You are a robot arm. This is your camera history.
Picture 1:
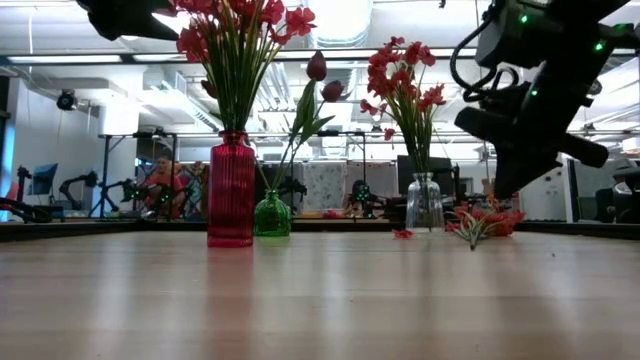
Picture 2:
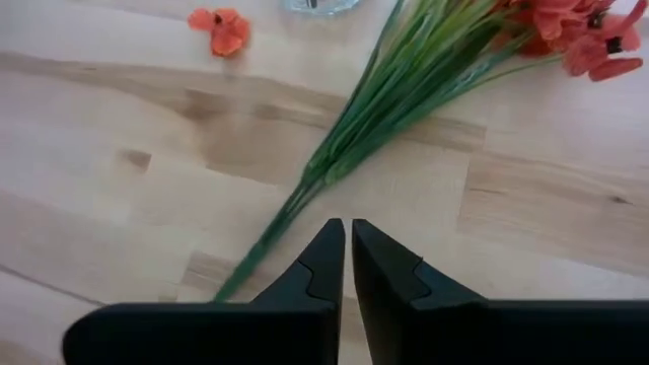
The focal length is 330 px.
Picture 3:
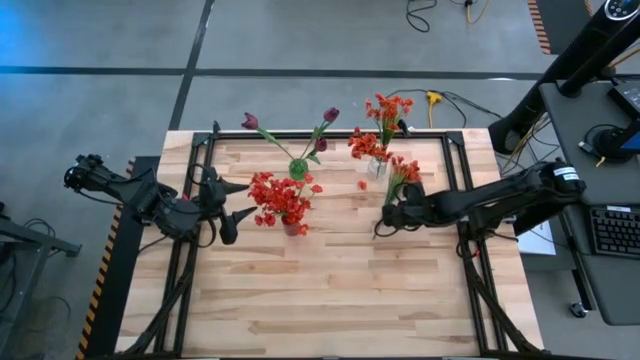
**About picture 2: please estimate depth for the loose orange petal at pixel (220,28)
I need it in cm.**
19.6 centimetres

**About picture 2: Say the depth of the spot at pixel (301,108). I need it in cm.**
18.3 centimetres

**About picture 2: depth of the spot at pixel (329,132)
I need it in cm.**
17.6 centimetres

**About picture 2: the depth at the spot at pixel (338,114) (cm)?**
17.9 centimetres

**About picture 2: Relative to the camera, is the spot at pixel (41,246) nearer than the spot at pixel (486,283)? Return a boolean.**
False

